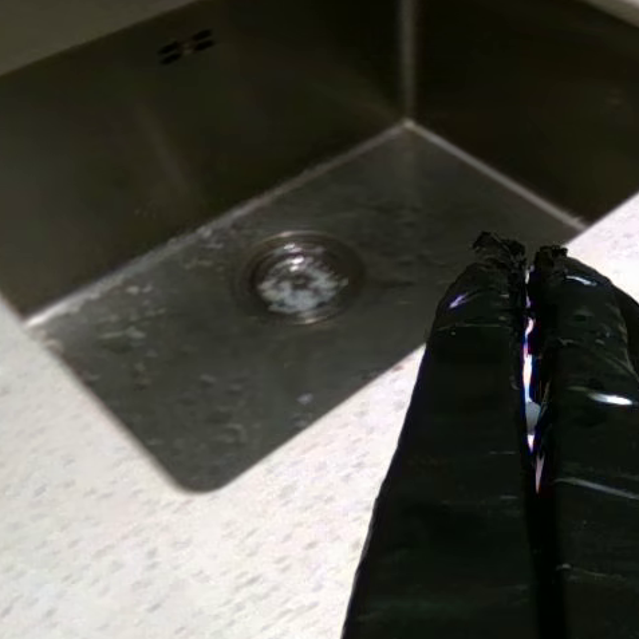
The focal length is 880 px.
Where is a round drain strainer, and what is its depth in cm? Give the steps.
Location: (300, 268)
Endpoints: (241, 277), (362, 277)
Apparent span = 362 - 241 = 121 px
Actual span ~ 10.4 cm
Depth = focal length * actual span / apparent span = 880 * 10.4 / 121 = 75.6 cm
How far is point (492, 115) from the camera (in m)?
0.837
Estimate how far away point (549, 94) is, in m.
0.774
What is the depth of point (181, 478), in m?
0.626
